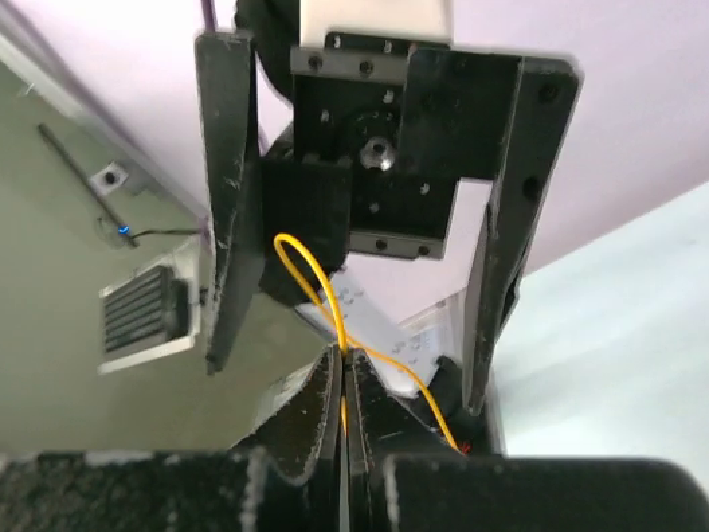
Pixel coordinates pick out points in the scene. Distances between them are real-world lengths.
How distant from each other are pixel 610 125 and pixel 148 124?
719 mm

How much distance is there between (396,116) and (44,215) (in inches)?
49.55

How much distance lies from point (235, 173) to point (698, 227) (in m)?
0.758

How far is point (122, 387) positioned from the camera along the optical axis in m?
1.561

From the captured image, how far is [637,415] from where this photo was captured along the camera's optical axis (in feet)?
2.004

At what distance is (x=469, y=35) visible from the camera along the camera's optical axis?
2.467ft

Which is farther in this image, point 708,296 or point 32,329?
point 32,329

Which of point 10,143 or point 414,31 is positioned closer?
point 414,31

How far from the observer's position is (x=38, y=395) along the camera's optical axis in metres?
1.614

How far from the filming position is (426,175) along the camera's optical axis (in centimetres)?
22.9

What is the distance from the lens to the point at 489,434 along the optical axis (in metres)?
0.726

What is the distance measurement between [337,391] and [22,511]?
0.254ft

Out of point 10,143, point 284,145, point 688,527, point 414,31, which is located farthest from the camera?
point 10,143

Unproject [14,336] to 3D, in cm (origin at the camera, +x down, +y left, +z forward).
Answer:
(20.1, 97.1, 146.7)

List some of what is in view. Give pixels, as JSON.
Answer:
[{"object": "thin yellow curly wire", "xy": [333, 308]}]

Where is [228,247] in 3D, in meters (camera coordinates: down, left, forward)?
(-0.007, 0.046, 0.194)

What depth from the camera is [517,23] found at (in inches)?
29.01

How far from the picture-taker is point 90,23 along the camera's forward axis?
0.762 m
